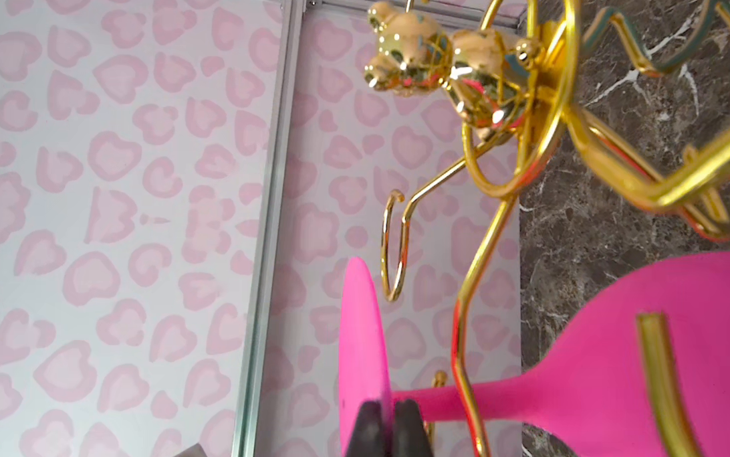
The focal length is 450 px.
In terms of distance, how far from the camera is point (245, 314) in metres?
0.697

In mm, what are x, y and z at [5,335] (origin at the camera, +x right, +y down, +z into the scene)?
(-484, 130, 650)

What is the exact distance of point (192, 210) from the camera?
0.698m

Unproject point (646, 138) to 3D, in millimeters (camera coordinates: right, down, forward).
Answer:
(293, -88, 446)

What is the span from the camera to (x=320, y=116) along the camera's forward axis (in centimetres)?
74.0

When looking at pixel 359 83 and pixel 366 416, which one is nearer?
pixel 366 416

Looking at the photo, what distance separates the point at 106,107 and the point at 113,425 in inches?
16.74

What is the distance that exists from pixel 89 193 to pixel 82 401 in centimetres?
26.7

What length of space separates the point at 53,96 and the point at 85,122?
0.194 ft

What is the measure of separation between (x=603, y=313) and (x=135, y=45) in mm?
773

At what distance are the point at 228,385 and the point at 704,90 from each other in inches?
26.32

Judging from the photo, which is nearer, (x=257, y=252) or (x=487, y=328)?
(x=257, y=252)

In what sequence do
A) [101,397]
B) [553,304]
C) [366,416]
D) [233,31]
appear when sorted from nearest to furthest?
[366,416]
[553,304]
[101,397]
[233,31]

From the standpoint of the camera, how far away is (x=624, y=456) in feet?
0.405

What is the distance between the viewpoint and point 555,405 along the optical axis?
130 millimetres

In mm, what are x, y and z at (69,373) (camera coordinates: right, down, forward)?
(-401, 179, 658)

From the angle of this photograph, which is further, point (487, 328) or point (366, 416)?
point (487, 328)

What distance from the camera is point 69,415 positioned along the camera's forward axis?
2.147 ft

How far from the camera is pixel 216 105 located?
0.714 metres

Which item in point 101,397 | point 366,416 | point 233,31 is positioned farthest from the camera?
point 233,31

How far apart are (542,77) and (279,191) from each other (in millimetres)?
591

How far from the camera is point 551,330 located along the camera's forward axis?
23.83 inches

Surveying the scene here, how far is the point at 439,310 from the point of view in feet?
2.444
